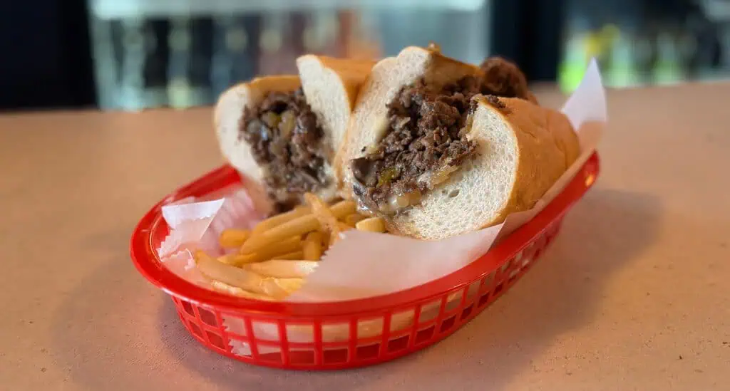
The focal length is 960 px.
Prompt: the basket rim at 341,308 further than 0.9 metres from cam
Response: no

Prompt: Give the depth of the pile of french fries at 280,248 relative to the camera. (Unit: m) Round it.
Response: 0.50 metres

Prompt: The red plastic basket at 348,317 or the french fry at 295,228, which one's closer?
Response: the red plastic basket

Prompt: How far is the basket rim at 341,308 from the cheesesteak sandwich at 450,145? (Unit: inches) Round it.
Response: 5 inches

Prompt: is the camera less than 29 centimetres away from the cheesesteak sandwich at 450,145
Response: no

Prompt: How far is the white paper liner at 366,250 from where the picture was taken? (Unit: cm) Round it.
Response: 42 centimetres

